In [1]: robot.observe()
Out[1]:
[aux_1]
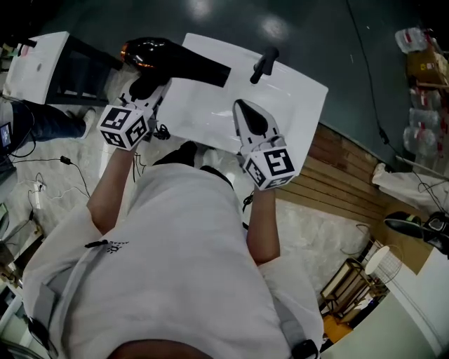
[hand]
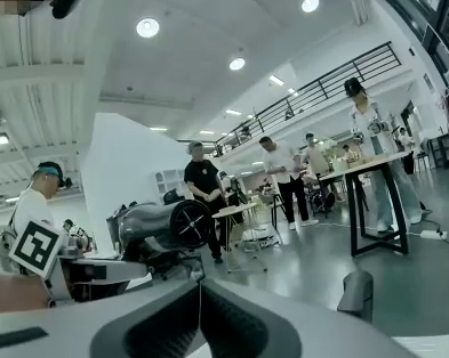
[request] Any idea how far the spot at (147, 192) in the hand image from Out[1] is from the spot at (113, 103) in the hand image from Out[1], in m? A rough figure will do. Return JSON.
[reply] {"answer_m": 4.8}
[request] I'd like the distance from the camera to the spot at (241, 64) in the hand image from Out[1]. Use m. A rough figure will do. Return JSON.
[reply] {"answer_m": 5.1}
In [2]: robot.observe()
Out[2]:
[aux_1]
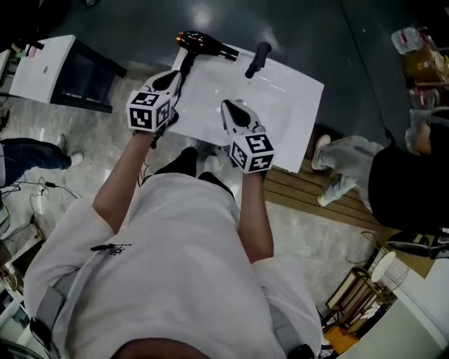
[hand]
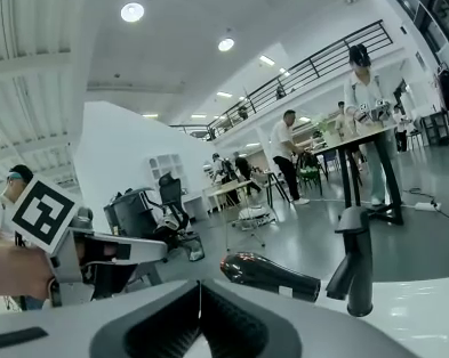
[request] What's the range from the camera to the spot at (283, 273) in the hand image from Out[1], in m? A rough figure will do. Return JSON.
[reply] {"answer_m": 1.4}
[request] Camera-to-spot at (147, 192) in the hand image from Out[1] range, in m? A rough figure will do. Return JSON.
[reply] {"answer_m": 3.5}
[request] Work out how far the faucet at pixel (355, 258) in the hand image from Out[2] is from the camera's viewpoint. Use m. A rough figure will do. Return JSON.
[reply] {"answer_m": 0.2}
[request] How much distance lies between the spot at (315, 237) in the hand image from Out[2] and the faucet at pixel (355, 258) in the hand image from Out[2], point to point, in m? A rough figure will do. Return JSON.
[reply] {"answer_m": 1.5}
